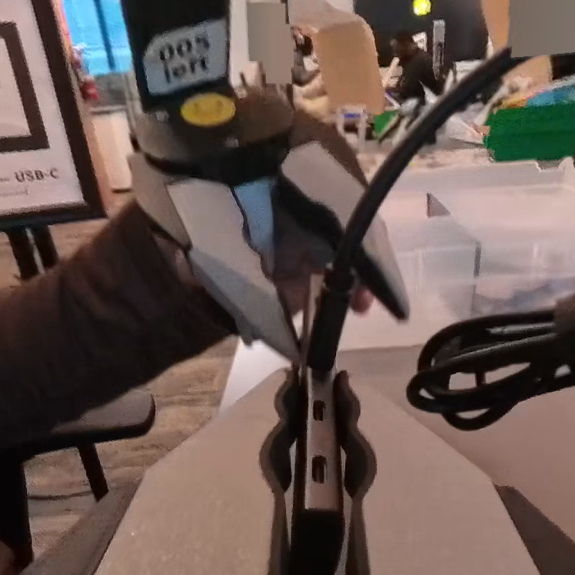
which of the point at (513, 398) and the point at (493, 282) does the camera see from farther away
point at (493, 282)
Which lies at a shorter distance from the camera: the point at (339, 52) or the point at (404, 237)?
point at (404, 237)
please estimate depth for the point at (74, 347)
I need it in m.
0.393
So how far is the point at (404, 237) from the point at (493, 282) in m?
0.080
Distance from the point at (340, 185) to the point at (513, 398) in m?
0.121
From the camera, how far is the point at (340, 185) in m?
0.256
